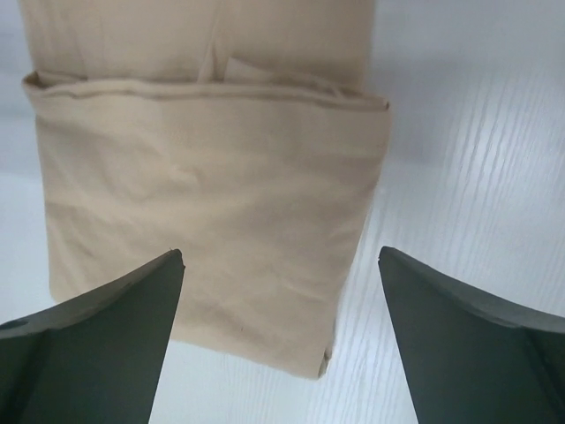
Relative to the gripper, how far over to the left or right is the tan cloth near (185, 146)?
6.7 cm left
How deep is the tan cloth near (185, 146) relative to the fingertips, in the gripper's pointing direction?
11.1 cm
